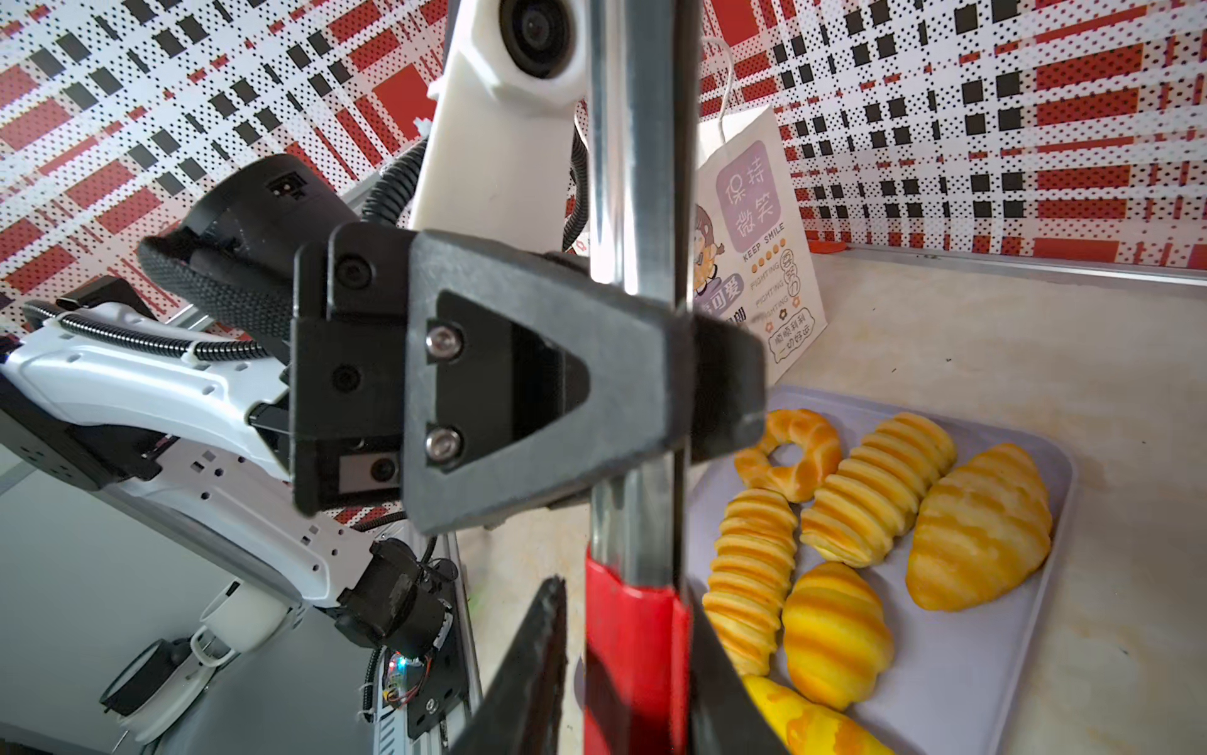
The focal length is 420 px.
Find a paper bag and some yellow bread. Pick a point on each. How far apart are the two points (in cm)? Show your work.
Paper bag: at (752, 265), depth ≈ 46.5 cm
Yellow bread: at (982, 538), depth ≈ 28.2 cm
Difference across the image ≈ 23.2 cm
Depth difference = 46.5 - 28.2 = 18.3 cm
Straight-line distance = sqrt(difference across the image^2 + depth difference^2) = sqrt(23.2^2 + 18.3^2) = 29.5 cm
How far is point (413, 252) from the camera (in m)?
0.10
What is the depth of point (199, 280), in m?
0.15
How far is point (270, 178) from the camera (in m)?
0.15
